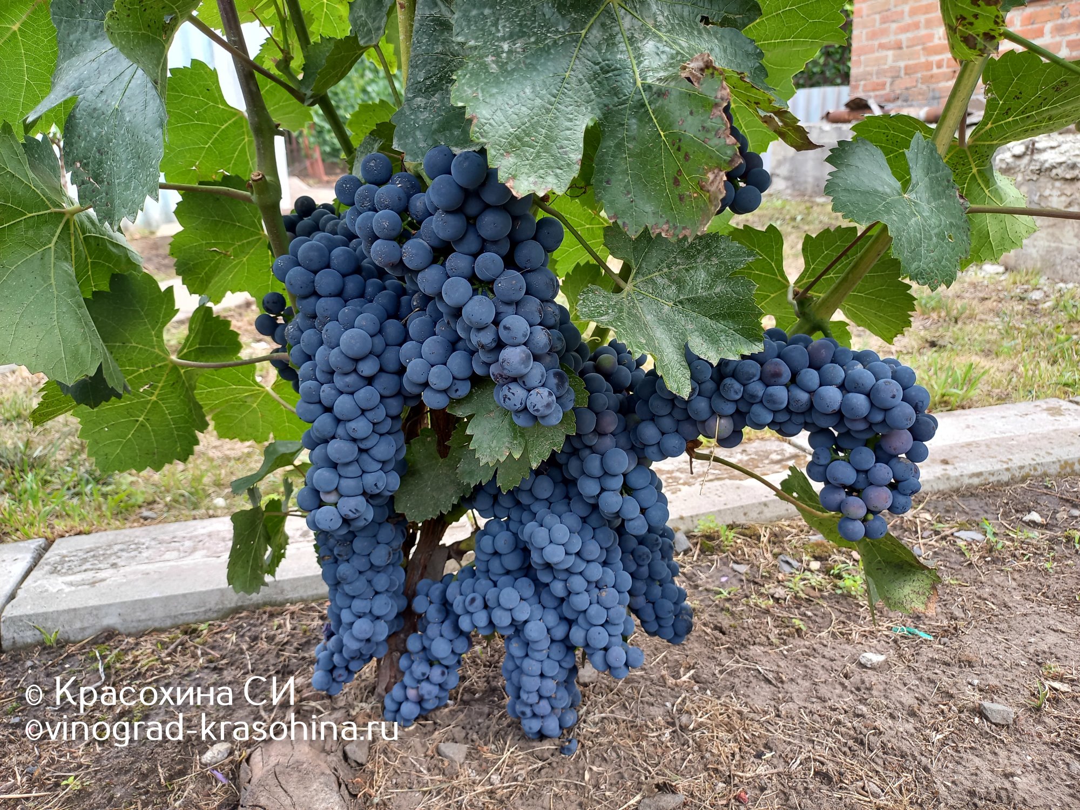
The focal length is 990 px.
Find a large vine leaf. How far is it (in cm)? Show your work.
Pixel: (148, 379)
Endpoints: (133, 273), (143, 467)
Apparent size = sqrt((143 - 133)^2 + (467 - 273)^2) = 194 px
Real size: about 12.6 cm
Distance from the camera = focal length * real size / apparent size = 990 * 12.6 / 194 = 64.3 cm
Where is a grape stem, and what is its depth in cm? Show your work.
Pixel: (763, 481)
Endpoints: (693, 450), (831, 519)
Apparent size = sqrt((831 - 693)^2 + (519 - 450)^2) = 154 px
Real size: about 9.1 cm
Distance from the camera = focal length * real size / apparent size = 990 * 9.1 / 154 = 58.5 cm
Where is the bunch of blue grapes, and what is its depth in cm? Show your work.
Pixel: (358, 596)
Endpoints: (335, 693), (380, 507)
Apparent size = sqrt((380 - 335)^2 + (693 - 507)^2) = 191 px
Real size: about 11.4 cm
Distance from the camera = focal length * real size / apparent size = 990 * 11.4 / 191 = 59.1 cm
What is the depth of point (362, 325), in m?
0.478
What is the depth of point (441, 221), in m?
0.437
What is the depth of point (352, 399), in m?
0.483
